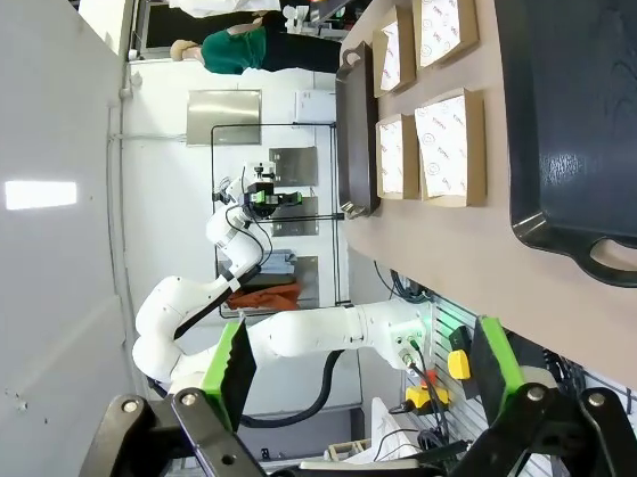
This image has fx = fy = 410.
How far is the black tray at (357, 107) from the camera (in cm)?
97.7
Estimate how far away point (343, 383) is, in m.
4.21
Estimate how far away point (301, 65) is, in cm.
286.6
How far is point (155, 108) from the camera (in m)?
3.81
